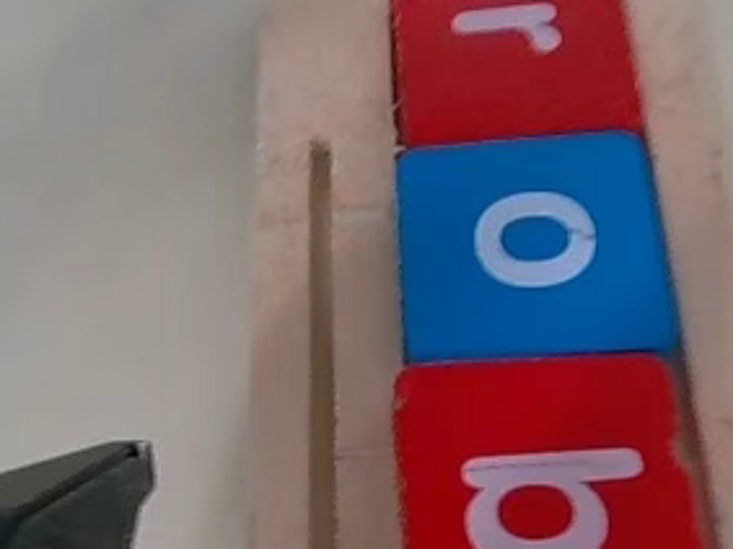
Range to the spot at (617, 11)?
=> about 145 millimetres
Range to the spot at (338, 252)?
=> about 139 millimetres
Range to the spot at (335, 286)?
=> about 136 millimetres
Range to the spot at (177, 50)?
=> about 168 millimetres
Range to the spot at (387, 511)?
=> about 117 millimetres
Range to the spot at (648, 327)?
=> about 116 millimetres
